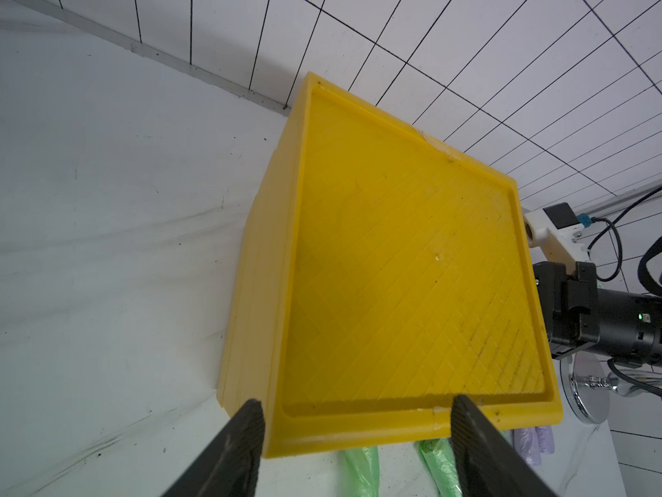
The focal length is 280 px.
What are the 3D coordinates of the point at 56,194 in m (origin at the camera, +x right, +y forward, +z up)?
(-0.260, 0.286, 0.048)

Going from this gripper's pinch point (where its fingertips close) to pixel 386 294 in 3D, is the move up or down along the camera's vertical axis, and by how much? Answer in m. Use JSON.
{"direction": "up", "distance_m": 0.027}

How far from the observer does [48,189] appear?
284 mm

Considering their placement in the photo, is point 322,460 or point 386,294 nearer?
point 386,294

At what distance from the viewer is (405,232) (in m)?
0.17

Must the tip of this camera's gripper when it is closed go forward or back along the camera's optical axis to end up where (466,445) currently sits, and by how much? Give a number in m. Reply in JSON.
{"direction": "back", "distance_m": 0.017}

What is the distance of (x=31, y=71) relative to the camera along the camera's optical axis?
30.8 cm

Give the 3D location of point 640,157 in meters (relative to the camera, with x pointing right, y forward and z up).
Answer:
(0.635, 0.527, 0.175)

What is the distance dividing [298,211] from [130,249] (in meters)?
0.25

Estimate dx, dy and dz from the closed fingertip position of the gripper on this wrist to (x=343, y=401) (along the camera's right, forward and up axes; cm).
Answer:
(-0.1, 2.7, -1.2)

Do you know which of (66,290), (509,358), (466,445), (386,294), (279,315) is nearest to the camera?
(466,445)

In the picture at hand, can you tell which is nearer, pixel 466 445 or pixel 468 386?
pixel 466 445

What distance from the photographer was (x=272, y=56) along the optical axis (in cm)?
39.3

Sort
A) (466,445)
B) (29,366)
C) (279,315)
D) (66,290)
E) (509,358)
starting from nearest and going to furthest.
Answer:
1. (466,445)
2. (279,315)
3. (509,358)
4. (29,366)
5. (66,290)

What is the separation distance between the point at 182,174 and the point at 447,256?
310mm

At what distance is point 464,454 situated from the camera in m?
0.08

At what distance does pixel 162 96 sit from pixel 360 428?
0.41 meters

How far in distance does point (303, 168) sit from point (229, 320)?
21.1 centimetres

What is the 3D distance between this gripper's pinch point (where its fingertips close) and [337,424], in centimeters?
2.7

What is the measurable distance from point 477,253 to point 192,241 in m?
0.29

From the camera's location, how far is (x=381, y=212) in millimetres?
167

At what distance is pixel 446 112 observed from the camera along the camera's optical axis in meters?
0.46

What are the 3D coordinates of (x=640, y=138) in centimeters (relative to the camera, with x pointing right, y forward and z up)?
(58.3, 48.4, 19.4)

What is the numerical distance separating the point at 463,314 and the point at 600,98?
50.2cm

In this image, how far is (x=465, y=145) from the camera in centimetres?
52.9

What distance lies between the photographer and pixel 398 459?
35.2cm

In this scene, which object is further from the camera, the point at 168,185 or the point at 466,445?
the point at 168,185
